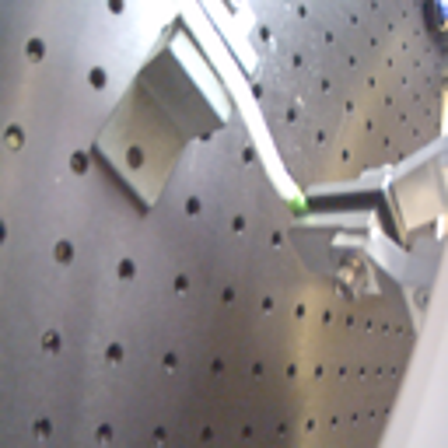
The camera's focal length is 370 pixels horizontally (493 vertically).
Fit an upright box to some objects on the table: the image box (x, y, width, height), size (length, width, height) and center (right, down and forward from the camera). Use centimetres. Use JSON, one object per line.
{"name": "metal angle bracket", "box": [94, 21, 137, 189], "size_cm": [3.8, 3.1, 2.9], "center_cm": [-2.3, -2.8, 12.9]}

